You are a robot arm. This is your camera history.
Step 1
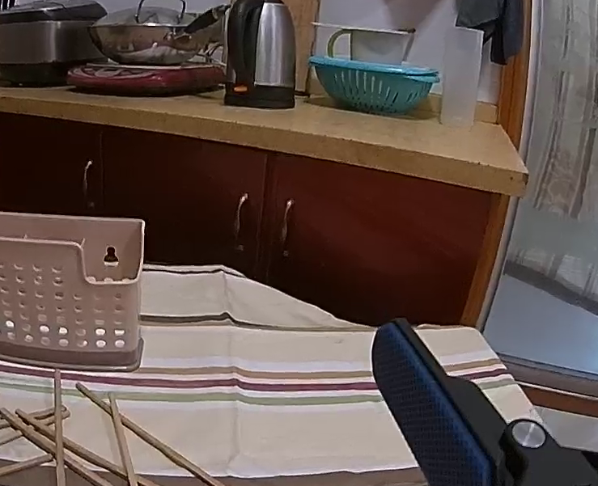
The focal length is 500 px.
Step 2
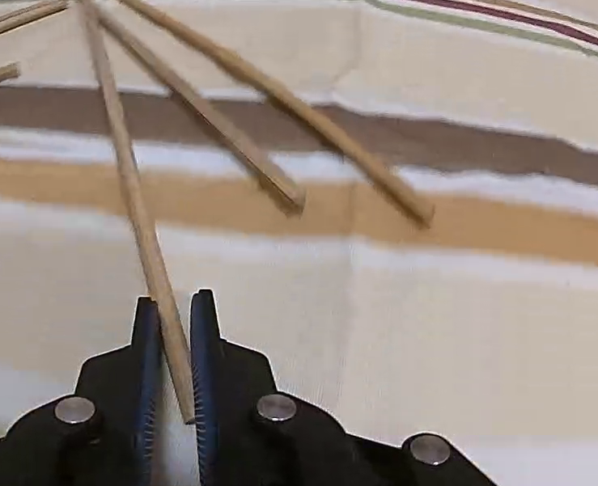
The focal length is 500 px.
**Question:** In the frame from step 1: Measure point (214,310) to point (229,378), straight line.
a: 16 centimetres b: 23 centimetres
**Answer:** a

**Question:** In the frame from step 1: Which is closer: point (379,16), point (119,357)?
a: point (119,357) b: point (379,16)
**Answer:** a

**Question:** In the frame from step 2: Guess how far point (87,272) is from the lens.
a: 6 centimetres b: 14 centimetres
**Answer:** b

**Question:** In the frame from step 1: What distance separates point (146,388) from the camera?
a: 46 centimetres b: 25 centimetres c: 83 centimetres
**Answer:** a

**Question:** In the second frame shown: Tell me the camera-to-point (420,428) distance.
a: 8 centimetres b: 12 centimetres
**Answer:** b

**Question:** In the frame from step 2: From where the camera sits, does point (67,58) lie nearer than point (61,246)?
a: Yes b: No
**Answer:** b

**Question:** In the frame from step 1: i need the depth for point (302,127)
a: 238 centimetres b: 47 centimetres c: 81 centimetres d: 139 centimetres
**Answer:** c

